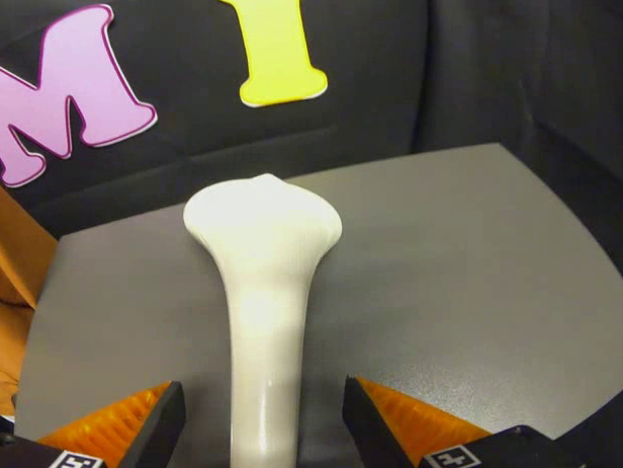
What's the camera's distance to the grey table at 500,274 in cm? Format: JSON
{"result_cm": 20.5}
I'd like the distance from the camera to the steamer at 262,315. Measure in cm. Format: JSON
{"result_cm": 17.4}
How much distance separates the camera from the surface at 295,52 in cm? Format: JSON
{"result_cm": 53.0}
Estimate the true distance between the grey table at 500,274 and the surface at 295,52. Measure in cm. Format: JSON
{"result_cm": 55.0}
